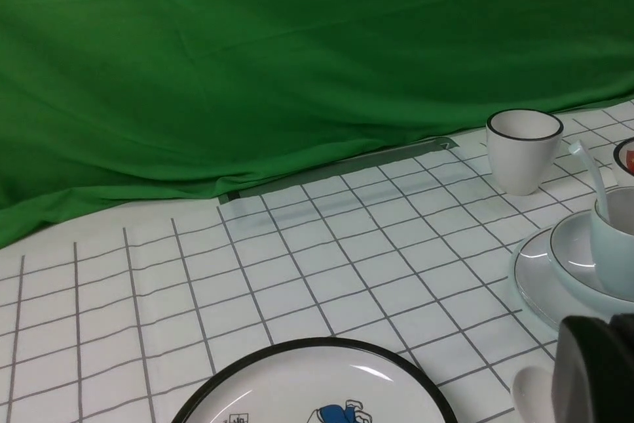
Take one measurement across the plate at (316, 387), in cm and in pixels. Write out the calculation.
Actual span: about 16.2 cm
Edges: (200, 387), (436, 387)
Span in the image = 436 - 200 = 236 px
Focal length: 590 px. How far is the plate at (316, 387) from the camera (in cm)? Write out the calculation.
Distance from the camera = focal length * actual span / span in the image = 590 * 16.2 / 236 = 40.5 cm
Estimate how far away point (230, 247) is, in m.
0.577
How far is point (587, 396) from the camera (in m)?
0.096
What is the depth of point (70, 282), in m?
0.540
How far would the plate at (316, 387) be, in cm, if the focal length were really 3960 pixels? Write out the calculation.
Distance from the camera = focal length * actual span / span in the image = 3960 * 16.2 / 236 = 271.8 cm
